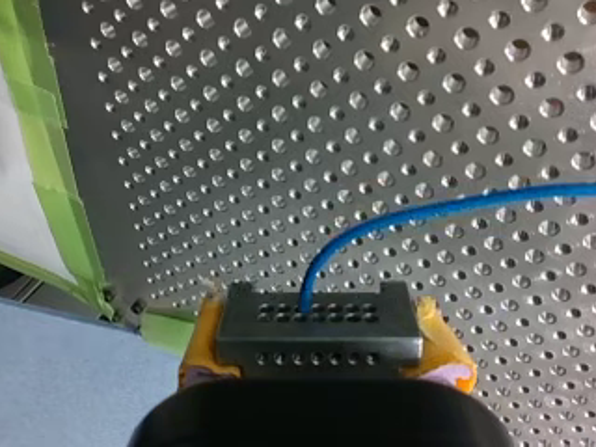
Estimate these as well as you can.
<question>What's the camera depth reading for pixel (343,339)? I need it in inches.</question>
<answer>4.3</answer>
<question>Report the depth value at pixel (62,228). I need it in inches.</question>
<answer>17.8</answer>
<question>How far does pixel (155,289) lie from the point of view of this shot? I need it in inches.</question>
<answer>17.9</answer>
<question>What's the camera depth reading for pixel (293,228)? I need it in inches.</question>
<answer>13.4</answer>
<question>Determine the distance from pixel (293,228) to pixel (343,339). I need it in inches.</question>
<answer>9.1</answer>
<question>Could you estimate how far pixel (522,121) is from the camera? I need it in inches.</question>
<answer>9.4</answer>
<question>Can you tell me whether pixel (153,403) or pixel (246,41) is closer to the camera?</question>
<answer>pixel (246,41)</answer>
